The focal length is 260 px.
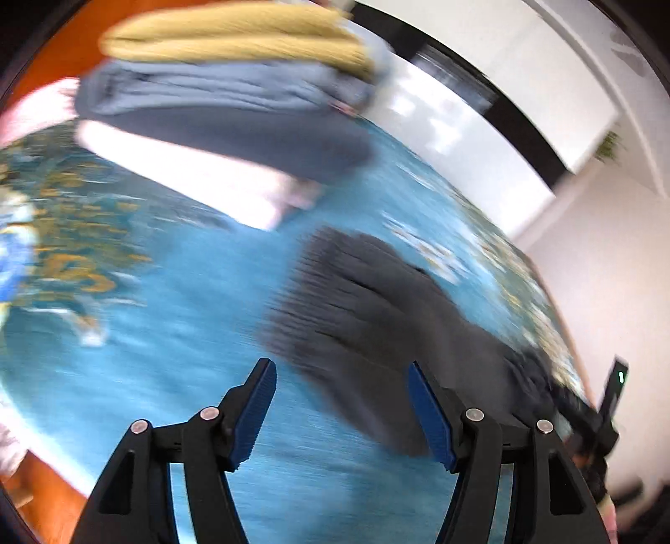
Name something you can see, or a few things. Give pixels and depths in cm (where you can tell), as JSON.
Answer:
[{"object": "dark grey garment", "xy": [369, 301], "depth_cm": 26.5}, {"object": "green light", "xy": [621, 378]}, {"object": "blue patterned bedspread", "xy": [167, 293], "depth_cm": 17.5}]

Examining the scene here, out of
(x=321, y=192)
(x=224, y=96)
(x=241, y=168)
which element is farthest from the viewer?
(x=321, y=192)

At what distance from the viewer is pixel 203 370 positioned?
160mm

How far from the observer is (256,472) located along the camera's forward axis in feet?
0.444

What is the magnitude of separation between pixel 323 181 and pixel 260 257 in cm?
10.1

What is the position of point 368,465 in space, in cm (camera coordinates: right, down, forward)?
(2.5, 14.2, 17.8)

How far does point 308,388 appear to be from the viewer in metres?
0.195

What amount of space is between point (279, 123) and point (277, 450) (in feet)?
0.810

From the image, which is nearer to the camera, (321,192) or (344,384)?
(344,384)

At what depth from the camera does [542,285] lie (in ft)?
4.354

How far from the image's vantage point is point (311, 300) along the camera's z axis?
0.246 meters

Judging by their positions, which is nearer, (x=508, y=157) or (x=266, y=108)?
(x=266, y=108)

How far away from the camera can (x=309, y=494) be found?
0.142m

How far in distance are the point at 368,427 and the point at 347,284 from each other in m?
0.145

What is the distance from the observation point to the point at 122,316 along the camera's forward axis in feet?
0.463

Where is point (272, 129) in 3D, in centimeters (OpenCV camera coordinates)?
(-5.2, -13.2, 17.3)

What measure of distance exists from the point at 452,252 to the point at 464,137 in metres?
1.429

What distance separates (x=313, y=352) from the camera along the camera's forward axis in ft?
0.697
